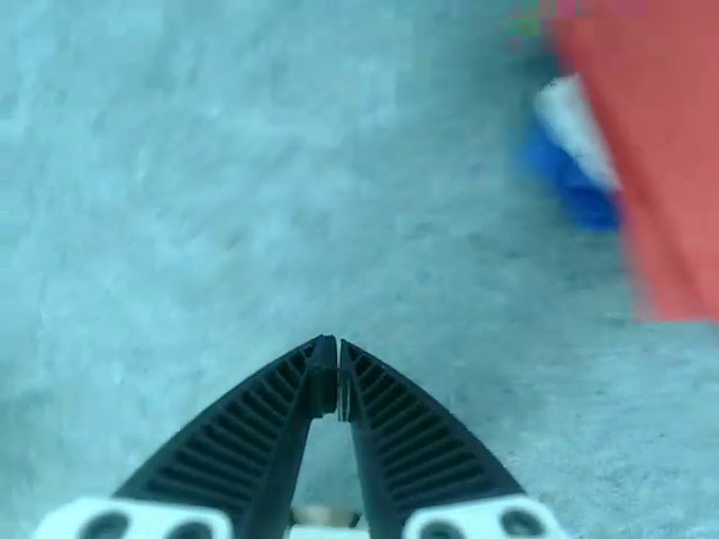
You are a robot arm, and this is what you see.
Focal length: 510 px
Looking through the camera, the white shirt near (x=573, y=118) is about eighteen centimetres away.
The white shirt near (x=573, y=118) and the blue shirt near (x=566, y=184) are three centimetres apart.
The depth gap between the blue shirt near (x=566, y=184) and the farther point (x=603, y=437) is five centimetres.
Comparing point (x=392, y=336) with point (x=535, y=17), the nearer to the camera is point (x=535, y=17).
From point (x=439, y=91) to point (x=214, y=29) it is nine centimetres.
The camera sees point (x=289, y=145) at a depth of twenty-one centimetres.
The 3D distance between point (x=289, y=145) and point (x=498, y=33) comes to nine centimetres.
